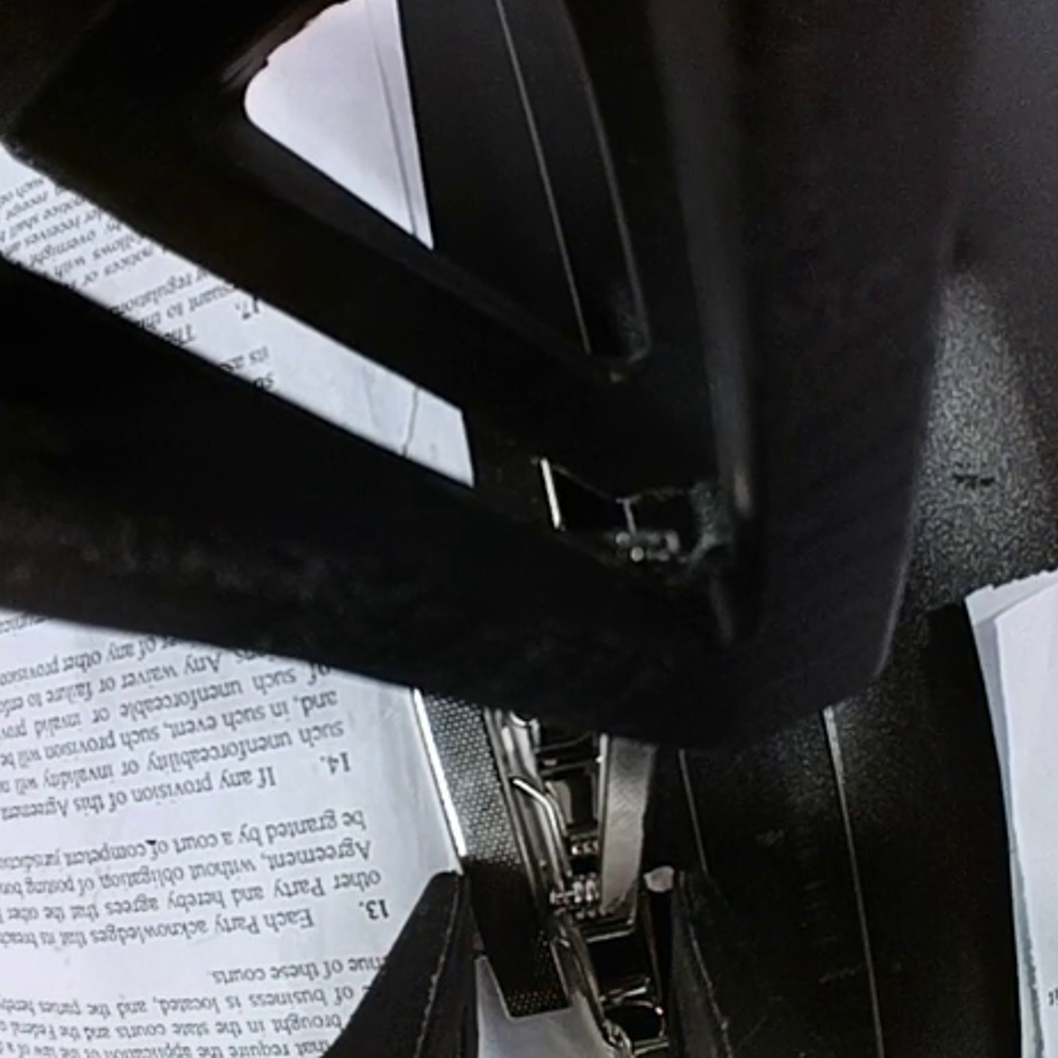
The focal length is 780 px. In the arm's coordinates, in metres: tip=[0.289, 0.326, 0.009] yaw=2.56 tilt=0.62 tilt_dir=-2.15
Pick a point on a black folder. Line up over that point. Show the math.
Black folder: pixel (777, 875)
Where the gripper would land: (573, 896)
Error right in the picture ~ 0.028 m
Error up in the picture ~ 0.001 m
Picture right, in the arm's axes = (cos(yaw), sin(yaw)) = (cos(2.56), sin(2.56)) = (-0.836, 0.549)
Picture up, in the arm's axes = (-sin(yaw), cos(yaw)) = (-0.549, -0.836)
Move = error right * picture right + error up * picture up = 0.028 * (-0.836, 0.549) + 0.001 * (-0.549, -0.836) = (-0.024, 0.015) m
Target = tip + move = (0.289, 0.326) + (-0.024, 0.015) = (0.265, 0.341) m
Length of the move = sqrt((-0.024)**2 + 0.015**2) = 0.028 m
Lined up already (within 0.02 m)? 0.028 >= 0.02, so no
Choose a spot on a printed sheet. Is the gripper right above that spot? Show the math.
Printed sheet: pixel (81, 830)
Where the gripper would land: (573, 896)
Error right in the picture ~ -0.077 m
Error up in the picture ~ 0.004 m
Picture right, in the arm's axes = (cos(yaw), sin(yaw)) = (cos(2.56), sin(2.56)) = (-0.836, 0.549)
Picture up, in the arm's axes = (-sin(yaw), cos(yaw)) = (-0.549, -0.836)
Move = error right * picture right + error up * picture up = -0.077 * (-0.836, 0.549) + 0.004 * (-0.549, -0.836) = (0.062, -0.046) m
Target = tip + move = (0.289, 0.326) + (0.062, -0.046) = (0.351, 0.280) m
Length of the move = sqrt(0.062**2 + (-0.046)**2) = 0.077 m
Lined up (within 0.02 m)? 0.077 >= 0.02, so no
